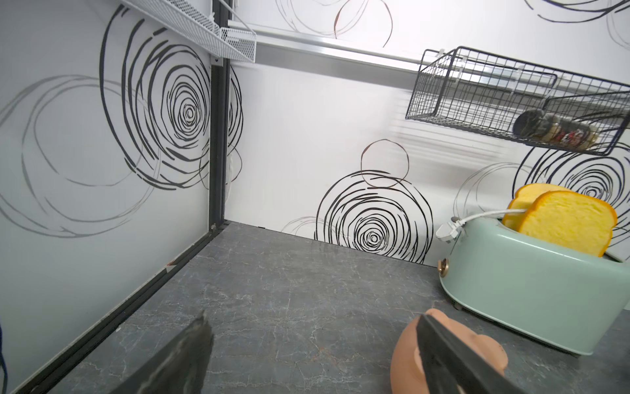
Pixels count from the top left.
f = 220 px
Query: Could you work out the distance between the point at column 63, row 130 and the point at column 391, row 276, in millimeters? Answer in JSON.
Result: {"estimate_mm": 565}
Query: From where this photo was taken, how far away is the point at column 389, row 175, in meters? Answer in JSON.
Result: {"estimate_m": 0.569}
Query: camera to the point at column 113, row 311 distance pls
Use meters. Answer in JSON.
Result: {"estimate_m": 0.348}
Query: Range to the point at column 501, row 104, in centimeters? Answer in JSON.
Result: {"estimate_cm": 46.0}
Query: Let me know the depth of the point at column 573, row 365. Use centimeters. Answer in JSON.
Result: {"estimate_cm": 35.4}
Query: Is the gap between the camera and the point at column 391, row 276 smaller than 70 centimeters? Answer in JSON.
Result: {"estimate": true}
